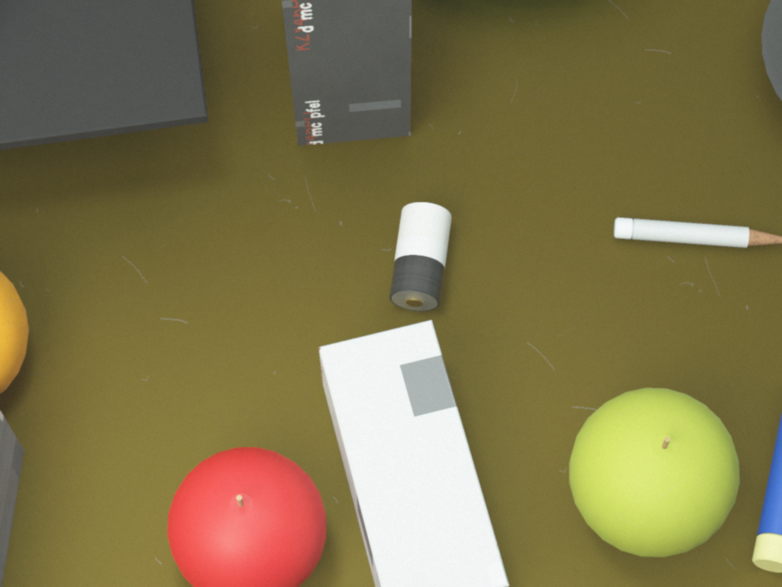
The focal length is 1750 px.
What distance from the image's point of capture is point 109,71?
86.5 cm

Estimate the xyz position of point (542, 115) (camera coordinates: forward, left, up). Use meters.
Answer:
(0.944, -0.082, 0.096)

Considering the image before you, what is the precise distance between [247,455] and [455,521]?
0.330 ft

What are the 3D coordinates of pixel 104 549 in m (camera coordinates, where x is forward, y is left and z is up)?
(0.846, 0.139, -0.124)

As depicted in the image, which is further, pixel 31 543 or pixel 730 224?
pixel 730 224

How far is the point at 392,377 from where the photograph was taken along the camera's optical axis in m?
0.827

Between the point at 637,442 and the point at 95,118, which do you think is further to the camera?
the point at 95,118

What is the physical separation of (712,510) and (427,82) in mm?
295

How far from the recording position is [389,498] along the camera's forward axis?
31.59 inches

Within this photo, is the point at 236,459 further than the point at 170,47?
No

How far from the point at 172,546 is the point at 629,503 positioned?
209 mm

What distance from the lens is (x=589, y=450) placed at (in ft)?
2.636

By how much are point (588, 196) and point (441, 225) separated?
8.6 cm

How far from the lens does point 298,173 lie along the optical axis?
0.931 meters

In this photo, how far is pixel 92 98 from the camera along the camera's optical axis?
859 mm

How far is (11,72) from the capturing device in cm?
86.5

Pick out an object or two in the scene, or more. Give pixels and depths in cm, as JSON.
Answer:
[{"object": "battery", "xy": [420, 257], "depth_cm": 88.1}]

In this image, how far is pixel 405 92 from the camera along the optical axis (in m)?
0.897
